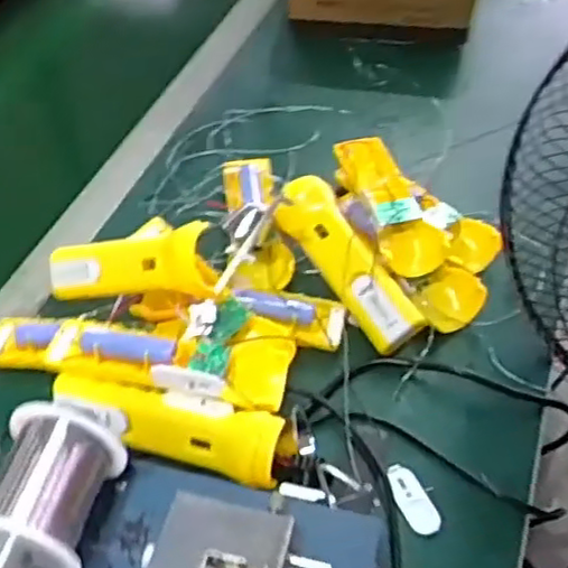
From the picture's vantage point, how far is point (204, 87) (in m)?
0.824

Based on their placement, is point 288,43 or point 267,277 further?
point 288,43

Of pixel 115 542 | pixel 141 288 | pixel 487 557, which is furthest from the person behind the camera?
pixel 141 288

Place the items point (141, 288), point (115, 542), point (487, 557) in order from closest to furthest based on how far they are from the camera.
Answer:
point (115, 542) → point (487, 557) → point (141, 288)

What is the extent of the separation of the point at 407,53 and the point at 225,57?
0.657ft

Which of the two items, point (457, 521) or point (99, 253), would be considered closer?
point (457, 521)

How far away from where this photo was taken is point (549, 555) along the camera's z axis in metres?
1.027

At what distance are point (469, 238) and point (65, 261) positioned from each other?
335mm

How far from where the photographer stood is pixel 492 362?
576 mm

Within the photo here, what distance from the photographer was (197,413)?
49.8 centimetres

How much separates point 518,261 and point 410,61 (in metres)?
0.365

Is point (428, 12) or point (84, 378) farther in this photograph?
point (428, 12)

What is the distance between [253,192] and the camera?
678mm

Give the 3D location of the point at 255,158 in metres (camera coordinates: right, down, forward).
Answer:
(-0.027, -0.118, 0.720)

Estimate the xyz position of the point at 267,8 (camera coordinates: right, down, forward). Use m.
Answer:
(-0.020, -0.329, 0.915)

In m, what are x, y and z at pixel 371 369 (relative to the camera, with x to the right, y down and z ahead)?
(0.065, 0.063, 0.569)

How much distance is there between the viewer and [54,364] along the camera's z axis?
1.700 ft

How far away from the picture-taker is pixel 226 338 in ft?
1.796

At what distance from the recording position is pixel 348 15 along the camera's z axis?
0.841 metres

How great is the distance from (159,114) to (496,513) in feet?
1.697

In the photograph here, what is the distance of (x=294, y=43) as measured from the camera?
0.875 metres

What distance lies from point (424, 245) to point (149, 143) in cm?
31.7

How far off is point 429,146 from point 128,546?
0.482m
